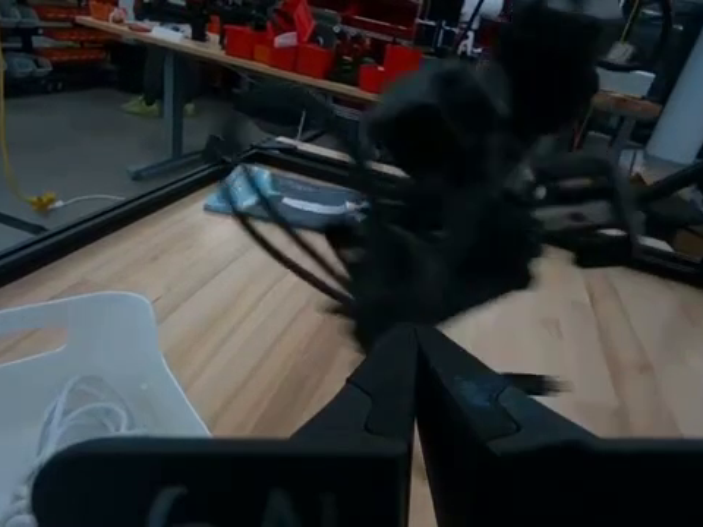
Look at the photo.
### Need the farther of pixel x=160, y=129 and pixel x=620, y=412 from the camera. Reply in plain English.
Pixel x=160, y=129 is the more distant one.

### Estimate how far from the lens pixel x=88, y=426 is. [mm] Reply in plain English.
292mm from the camera.

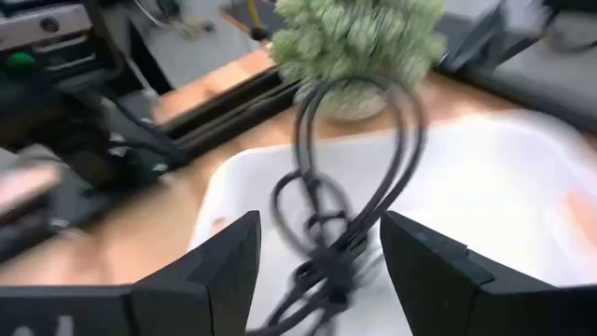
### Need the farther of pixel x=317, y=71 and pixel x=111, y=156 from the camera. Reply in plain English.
Pixel x=111, y=156 is the more distant one.

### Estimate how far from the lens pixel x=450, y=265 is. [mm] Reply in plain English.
67mm from the camera.

